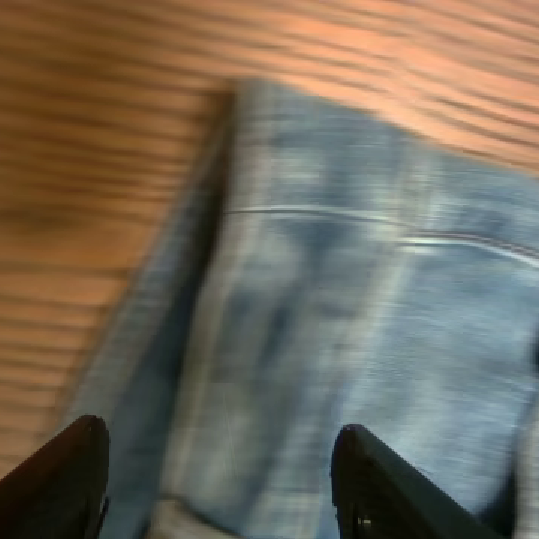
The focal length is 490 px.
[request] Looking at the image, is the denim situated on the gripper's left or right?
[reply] right
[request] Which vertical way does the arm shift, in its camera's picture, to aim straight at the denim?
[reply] up
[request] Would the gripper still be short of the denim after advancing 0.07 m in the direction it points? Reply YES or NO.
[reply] NO
